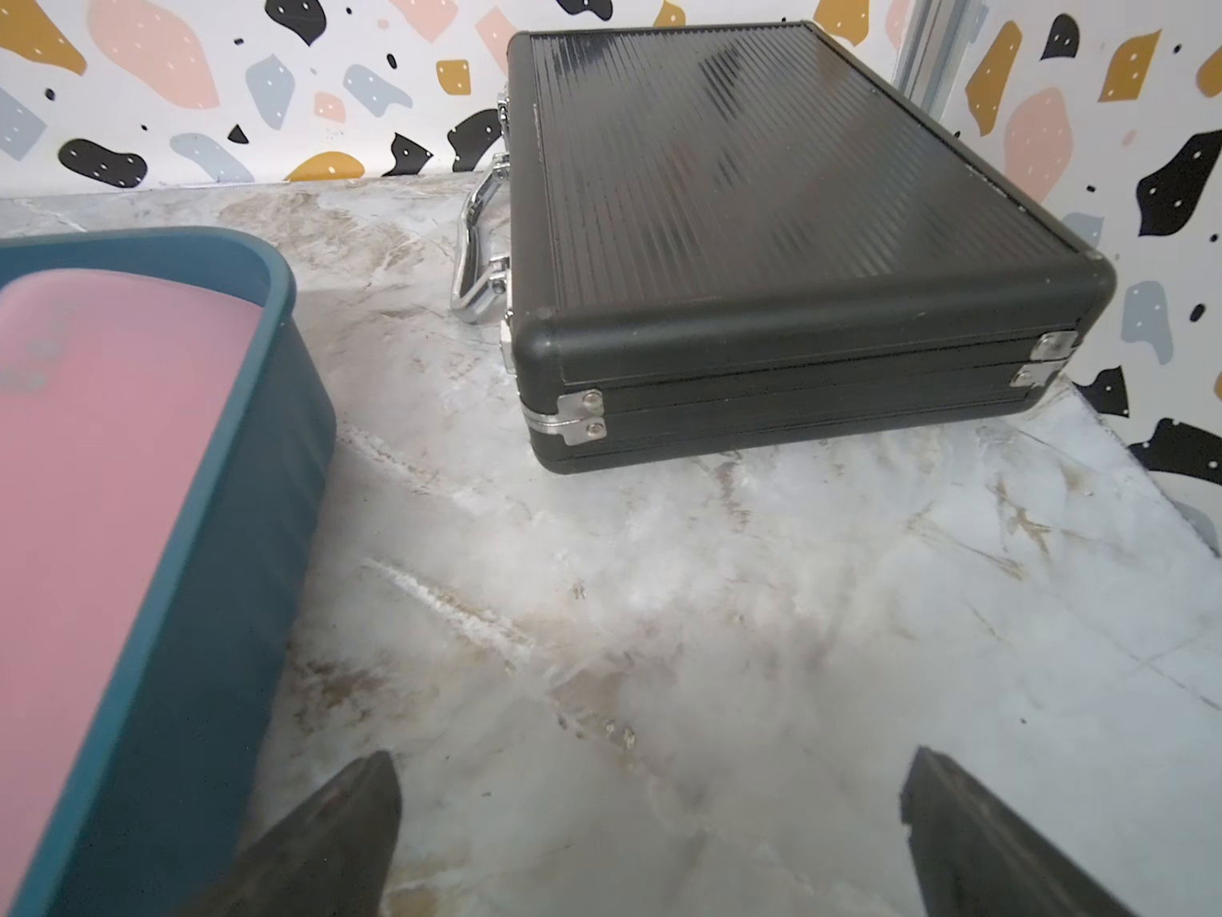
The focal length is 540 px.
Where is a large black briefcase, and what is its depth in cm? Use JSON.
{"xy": [774, 271], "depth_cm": 17.7}
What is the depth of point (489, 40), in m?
0.347
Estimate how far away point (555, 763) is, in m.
0.149
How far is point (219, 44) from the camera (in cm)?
33.3
